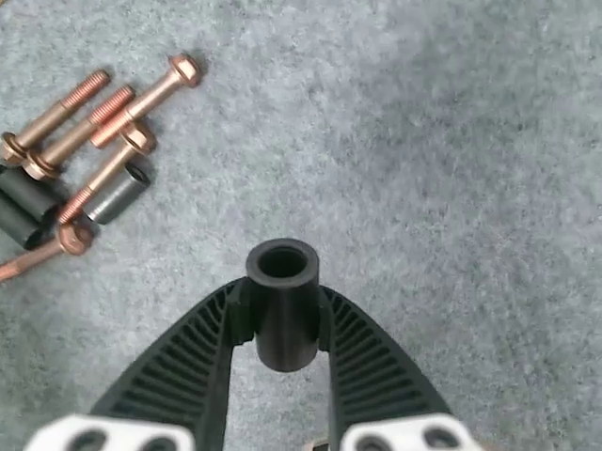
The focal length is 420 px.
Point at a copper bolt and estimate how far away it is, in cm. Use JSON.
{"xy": [184, 72], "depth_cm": 22.5}
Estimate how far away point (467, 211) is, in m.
0.221
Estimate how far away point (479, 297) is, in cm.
22.1
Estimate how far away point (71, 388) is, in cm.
25.3
